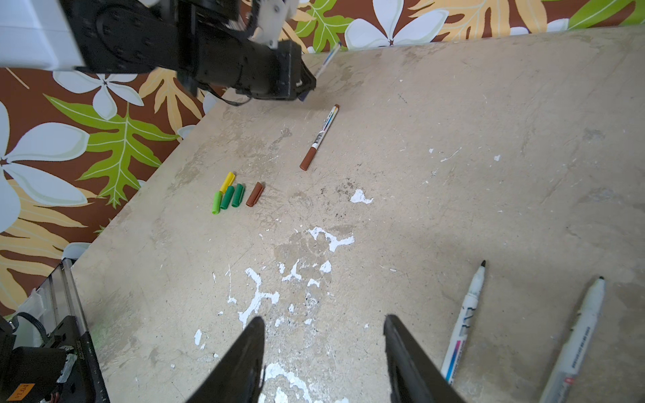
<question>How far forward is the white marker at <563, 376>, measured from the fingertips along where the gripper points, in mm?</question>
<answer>25 millimetres.</answer>
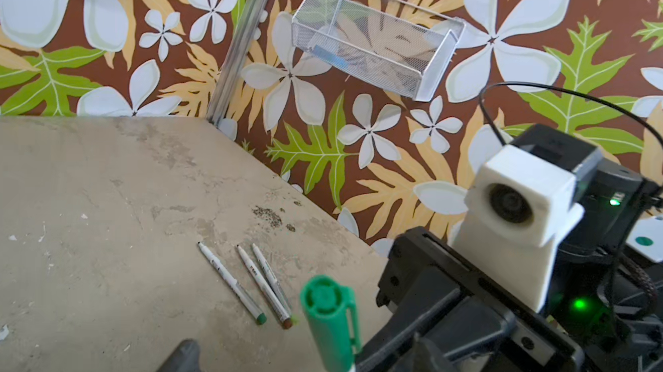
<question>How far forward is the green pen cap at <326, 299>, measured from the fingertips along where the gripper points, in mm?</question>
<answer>5 millimetres.</answer>
